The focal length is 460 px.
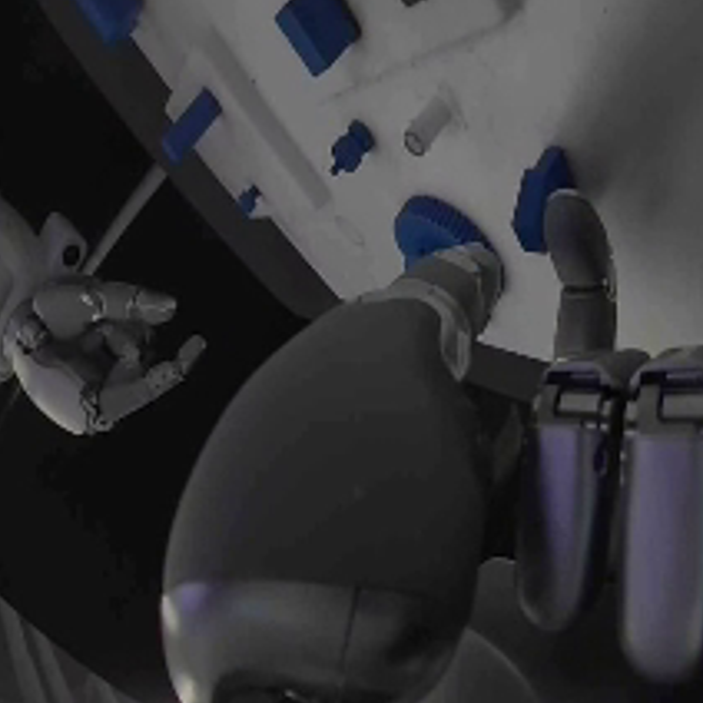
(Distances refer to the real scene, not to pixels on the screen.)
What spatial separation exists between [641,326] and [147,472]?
129.5 cm

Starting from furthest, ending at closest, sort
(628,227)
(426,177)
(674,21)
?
(426,177)
(628,227)
(674,21)

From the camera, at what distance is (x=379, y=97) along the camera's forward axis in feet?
0.546

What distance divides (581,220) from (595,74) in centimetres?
3.1

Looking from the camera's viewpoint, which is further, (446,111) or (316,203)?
(316,203)

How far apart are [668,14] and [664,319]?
93mm

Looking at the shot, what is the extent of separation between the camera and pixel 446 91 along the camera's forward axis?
137mm

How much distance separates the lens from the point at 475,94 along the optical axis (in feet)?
0.419

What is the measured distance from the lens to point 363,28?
0.132 metres

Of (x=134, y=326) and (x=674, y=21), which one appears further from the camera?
(x=134, y=326)

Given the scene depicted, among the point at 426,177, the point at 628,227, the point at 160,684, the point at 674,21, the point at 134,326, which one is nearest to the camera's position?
the point at 674,21

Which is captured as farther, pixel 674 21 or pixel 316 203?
pixel 316 203

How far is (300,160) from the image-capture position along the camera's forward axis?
25.9 centimetres

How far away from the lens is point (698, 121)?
0.076 meters

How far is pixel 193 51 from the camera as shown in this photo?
231mm

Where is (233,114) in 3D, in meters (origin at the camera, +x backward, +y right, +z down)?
(-0.256, -0.074, -0.108)

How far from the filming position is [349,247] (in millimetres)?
317

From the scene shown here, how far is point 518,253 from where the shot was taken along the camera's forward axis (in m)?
0.171

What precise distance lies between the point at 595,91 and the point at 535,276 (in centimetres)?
8.6

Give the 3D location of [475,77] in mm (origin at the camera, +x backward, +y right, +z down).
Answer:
(-123, 34, -66)

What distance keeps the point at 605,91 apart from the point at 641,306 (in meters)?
0.073

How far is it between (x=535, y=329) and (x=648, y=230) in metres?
0.099

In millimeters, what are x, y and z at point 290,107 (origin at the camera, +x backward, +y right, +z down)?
(-228, -36, -99)
